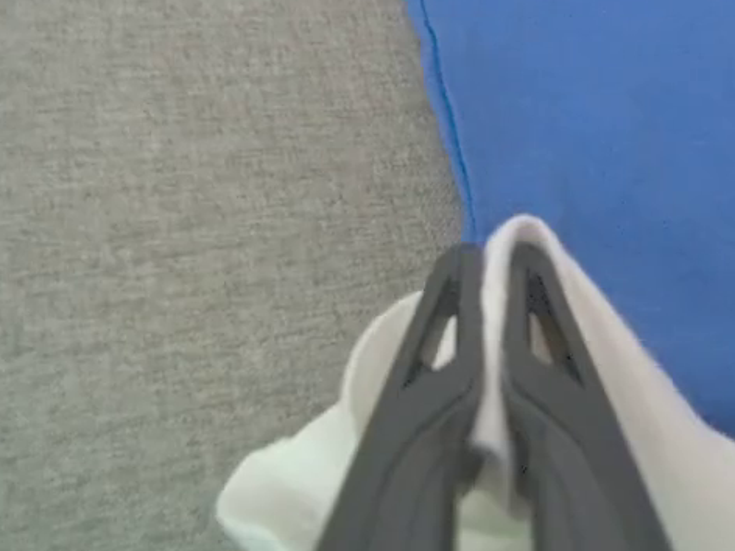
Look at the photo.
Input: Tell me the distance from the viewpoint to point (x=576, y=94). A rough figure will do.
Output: Close to 0.17 m.
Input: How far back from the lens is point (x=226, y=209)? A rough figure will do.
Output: About 0.15 m.
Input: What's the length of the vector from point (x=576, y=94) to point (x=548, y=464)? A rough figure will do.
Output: Straight line: 0.12 m.
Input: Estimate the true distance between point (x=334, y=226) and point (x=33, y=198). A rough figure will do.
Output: I'd say 0.05 m.
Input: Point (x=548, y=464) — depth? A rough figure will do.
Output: I'd say 0.07 m.
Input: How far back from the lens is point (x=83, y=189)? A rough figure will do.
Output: Around 0.15 m.
